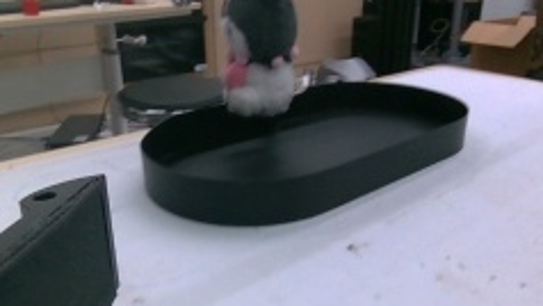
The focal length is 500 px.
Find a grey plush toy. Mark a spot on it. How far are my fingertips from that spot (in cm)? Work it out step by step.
Where the fingertips would meet: at (343, 203), depth ≈ 11.4 cm
Grey plush toy: at (258, 17), depth ≈ 35.2 cm
Ahead = object depth - fingertip depth = 35.2 - 11.4 = 23.8 cm
Right of the fingertips ≈ -4.0 cm
Down from the fingertips ≈ -11.7 cm
Distance = √(ahead² + right² + down²) = √(23.8² + (-4.0)² + (-11.7)²) = 26.8 cm
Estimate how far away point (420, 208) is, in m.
0.319
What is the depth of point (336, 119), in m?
0.490
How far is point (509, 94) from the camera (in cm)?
59.9
